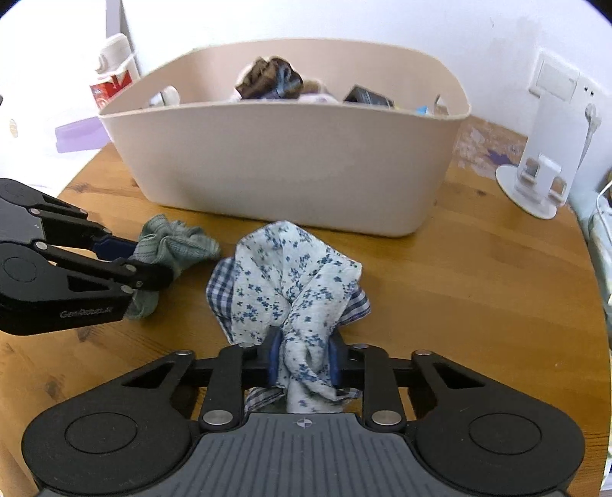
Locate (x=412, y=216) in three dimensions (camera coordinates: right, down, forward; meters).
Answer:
(0.083, -0.039, 0.204)

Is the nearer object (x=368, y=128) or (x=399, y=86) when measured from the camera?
(x=368, y=128)

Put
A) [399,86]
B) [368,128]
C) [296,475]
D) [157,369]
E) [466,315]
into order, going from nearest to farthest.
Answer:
[296,475], [157,369], [368,128], [466,315], [399,86]

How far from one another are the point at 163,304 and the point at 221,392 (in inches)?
6.48

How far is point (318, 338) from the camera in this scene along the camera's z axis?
4.55 inches

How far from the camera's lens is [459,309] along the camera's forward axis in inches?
7.44

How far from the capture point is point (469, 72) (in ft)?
1.12

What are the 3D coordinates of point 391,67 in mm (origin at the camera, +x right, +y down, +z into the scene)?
(98, -224, 248)

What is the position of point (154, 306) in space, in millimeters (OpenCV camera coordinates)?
(-113, 29, 192)

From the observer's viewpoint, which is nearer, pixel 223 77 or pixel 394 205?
pixel 394 205

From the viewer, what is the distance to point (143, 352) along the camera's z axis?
0.18 m

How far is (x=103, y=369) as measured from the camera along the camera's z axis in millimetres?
175

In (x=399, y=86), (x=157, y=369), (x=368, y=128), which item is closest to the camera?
(x=157, y=369)

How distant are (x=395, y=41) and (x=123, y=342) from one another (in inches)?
21.19

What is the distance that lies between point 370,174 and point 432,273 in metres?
0.09

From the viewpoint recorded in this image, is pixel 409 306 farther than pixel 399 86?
No

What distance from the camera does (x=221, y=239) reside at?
23.7 centimetres

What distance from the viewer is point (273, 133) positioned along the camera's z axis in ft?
0.55

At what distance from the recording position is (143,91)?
242mm

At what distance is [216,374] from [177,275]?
143mm

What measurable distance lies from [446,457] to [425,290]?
173mm

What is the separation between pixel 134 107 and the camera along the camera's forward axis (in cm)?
23.4

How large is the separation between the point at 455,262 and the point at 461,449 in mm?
199
